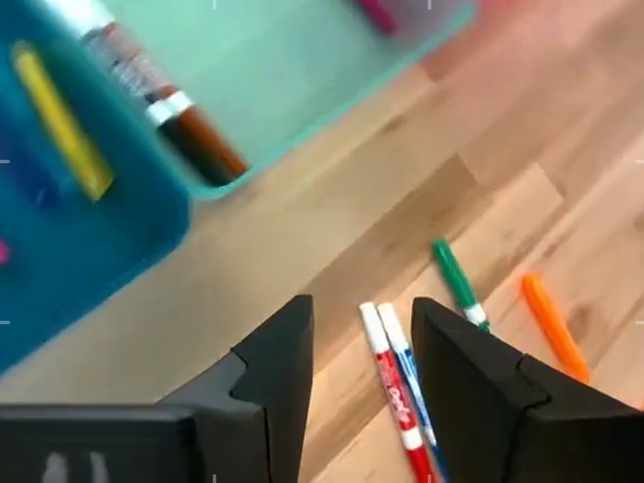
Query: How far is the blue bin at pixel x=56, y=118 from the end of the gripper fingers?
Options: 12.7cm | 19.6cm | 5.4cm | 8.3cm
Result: 19.6cm
